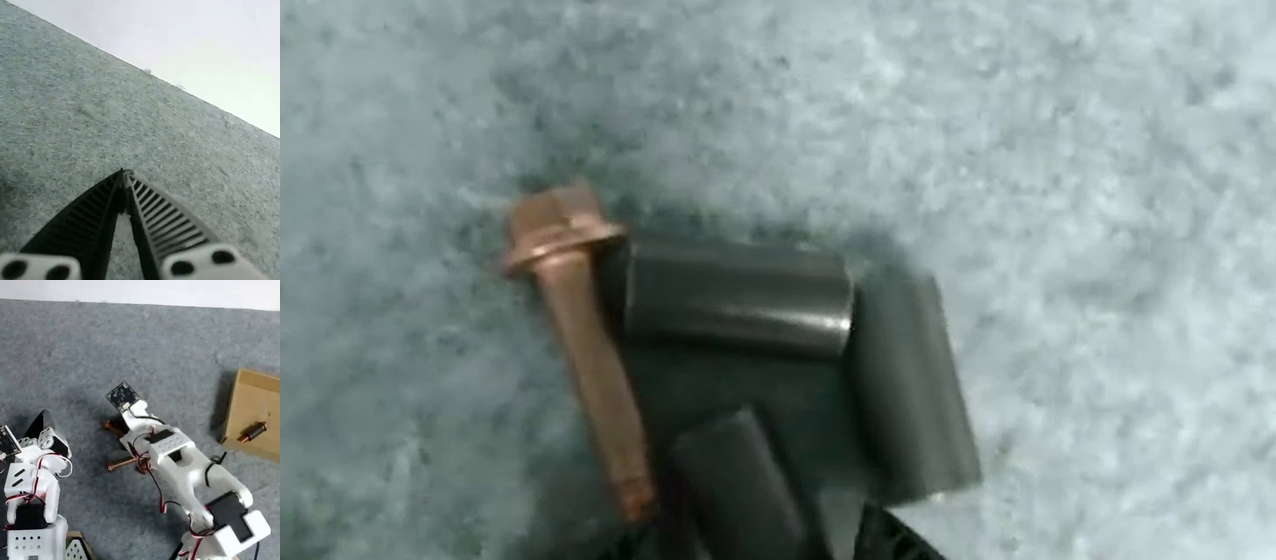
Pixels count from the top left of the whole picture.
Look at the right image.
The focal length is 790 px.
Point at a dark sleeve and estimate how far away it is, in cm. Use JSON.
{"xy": [745, 490], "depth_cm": 11.9}
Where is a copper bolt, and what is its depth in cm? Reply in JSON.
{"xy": [587, 350], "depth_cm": 12.1}
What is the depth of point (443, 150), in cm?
12.8
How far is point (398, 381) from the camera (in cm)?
12.5
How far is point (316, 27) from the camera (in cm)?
12.7
